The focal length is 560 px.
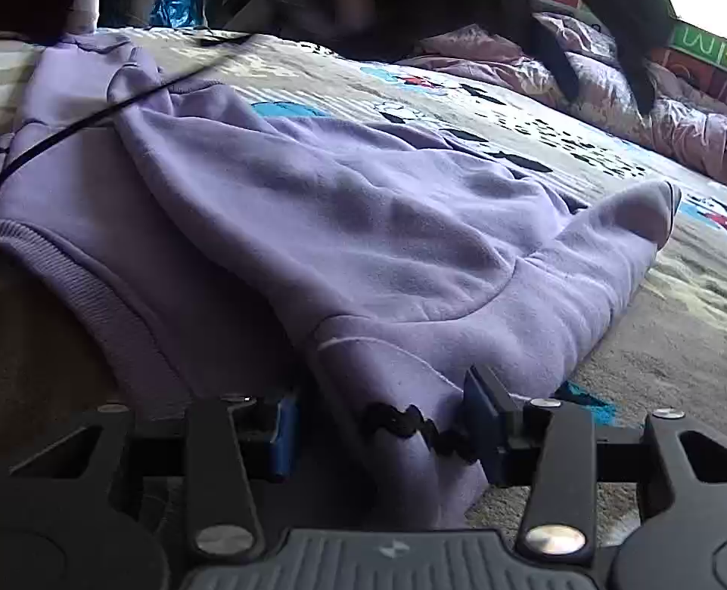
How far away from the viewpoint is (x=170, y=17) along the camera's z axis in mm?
1325

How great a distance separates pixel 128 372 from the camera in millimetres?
168

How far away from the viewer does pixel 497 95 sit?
1204 millimetres

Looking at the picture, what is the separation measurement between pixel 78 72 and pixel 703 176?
132.3 centimetres

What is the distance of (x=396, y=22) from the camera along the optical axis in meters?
0.199

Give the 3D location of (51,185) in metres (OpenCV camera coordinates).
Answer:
(-0.145, -0.047, 0.229)

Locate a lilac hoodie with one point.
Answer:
(368,218)

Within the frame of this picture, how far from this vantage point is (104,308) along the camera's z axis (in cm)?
18.0

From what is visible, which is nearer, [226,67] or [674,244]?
[674,244]

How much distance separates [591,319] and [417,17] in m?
0.152

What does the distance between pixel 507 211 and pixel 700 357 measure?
152mm

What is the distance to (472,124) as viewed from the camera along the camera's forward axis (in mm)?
755

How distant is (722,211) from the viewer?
0.803 m

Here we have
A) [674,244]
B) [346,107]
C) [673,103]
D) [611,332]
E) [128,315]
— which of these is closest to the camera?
[128,315]

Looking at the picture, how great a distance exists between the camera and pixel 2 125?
29.7cm

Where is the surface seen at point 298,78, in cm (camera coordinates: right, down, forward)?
(-8.4, -27.1, 67.3)

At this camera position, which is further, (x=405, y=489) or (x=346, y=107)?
(x=346, y=107)

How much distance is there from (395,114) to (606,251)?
416 mm
